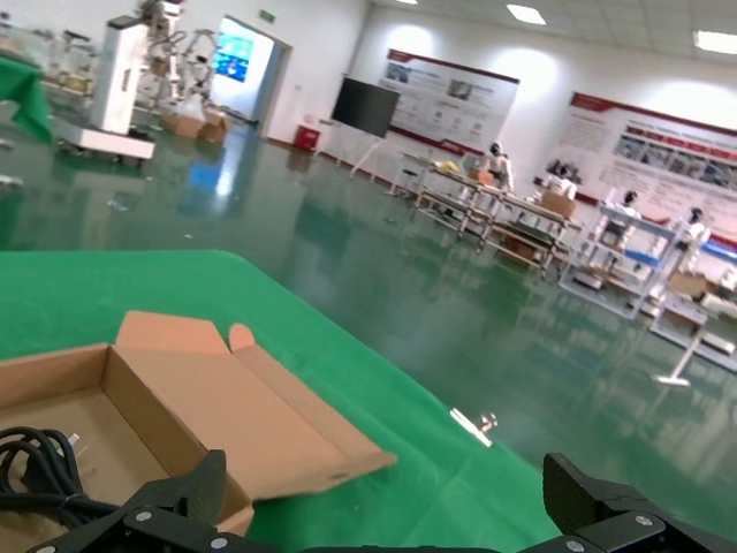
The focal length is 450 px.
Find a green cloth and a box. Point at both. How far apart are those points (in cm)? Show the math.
Green cloth: pixel (454, 492), depth ~ 50.4 cm
Box: pixel (559, 204), depth ~ 455.3 cm
Gap in the image plane ~ 206.6 cm
Depth gap = 455.3 - 50.4 = 404.9 cm
Total distance = sqrt(gap in the image plane**2 + depth gap**2) = sqrt(206.6**2 + 404.9**2) = 454.6 cm
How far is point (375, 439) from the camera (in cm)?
54.3
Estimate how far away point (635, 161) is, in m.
4.828
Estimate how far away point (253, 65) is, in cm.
602.6
